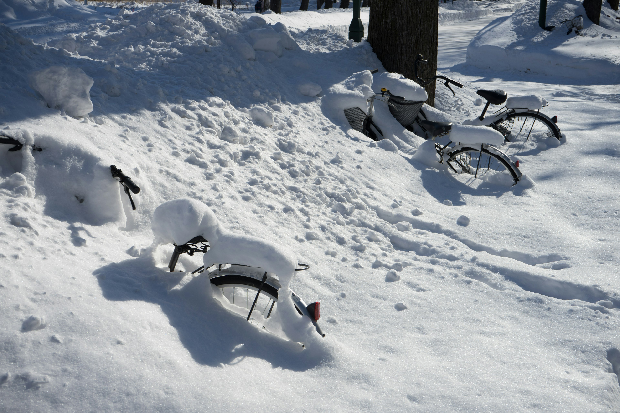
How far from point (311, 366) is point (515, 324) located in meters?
1.49

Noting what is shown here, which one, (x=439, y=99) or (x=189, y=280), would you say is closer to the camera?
(x=189, y=280)

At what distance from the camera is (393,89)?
630 cm

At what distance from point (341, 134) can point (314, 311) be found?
3.39 m

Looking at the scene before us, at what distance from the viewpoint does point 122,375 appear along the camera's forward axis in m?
1.83

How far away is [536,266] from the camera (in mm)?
3574

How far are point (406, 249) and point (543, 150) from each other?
3.73 m

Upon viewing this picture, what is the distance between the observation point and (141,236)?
120 inches

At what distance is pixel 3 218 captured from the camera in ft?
7.80

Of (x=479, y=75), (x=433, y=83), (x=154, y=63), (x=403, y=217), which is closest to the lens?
(x=403, y=217)

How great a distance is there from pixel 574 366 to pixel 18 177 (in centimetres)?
352

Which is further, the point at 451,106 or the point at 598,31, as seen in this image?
the point at 598,31

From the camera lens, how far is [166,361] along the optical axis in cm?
197

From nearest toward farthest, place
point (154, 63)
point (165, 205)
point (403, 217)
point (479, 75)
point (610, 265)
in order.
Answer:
point (165, 205) → point (610, 265) → point (403, 217) → point (154, 63) → point (479, 75)

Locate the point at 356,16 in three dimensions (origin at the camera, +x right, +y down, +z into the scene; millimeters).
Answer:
(880, -3564, 8047)

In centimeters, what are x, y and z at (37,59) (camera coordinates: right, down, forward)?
(-241, -130, 379)

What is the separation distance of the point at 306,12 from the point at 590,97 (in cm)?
916

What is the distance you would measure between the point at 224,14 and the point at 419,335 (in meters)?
5.44

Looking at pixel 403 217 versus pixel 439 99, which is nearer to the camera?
pixel 403 217

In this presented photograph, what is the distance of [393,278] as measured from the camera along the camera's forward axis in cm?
340

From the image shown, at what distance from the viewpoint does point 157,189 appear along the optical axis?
345 cm

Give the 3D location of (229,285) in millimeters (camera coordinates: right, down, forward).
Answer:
(-484, 476, 2574)

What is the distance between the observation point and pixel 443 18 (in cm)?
2312
